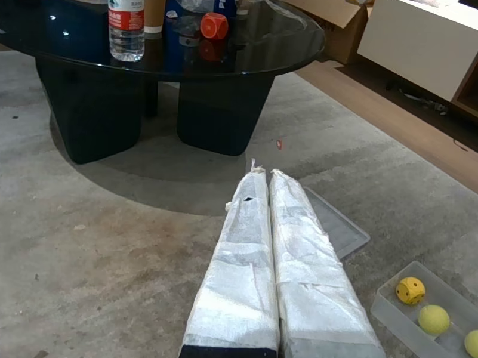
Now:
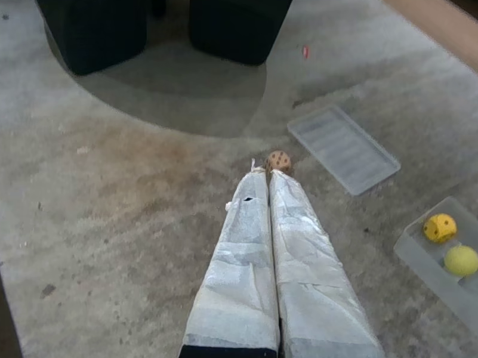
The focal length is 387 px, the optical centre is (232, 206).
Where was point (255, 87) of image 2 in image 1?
[236, 173]
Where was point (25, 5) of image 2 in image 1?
[34, 108]
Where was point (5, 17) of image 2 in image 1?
[15, 117]
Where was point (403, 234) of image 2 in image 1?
[377, 297]
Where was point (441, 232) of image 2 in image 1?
[412, 294]
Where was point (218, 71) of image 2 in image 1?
[203, 160]
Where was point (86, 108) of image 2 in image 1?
[84, 191]
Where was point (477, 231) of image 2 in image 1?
[445, 292]
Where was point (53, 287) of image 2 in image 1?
[45, 353]
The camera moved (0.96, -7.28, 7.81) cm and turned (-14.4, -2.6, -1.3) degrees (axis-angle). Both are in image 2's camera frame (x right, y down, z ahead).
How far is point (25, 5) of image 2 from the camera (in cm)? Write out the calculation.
Match in image 1: (34, 108)
Lens distortion: small
With the camera's turn undone = (34, 108) rotated by (14.4, 2.6, 1.3) degrees = (40, -6)
Parallax in x = 40 - 25 = 15 px
Pixels from centre = 40 - 232 = -192 px
Depth = (focal length * move right - pixels from centre * move ahead) / parallax = (387 * 0.96 - (-192) * 7.81) / 15 = (371.52 - (-1499.52)) / 15 = 1871.04 / 15 = 124.7 cm
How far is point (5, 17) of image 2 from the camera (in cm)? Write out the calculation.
Match in image 1: (15, 117)
Lens distortion: too large to triangulate
Depth by eye: about 117.7 cm
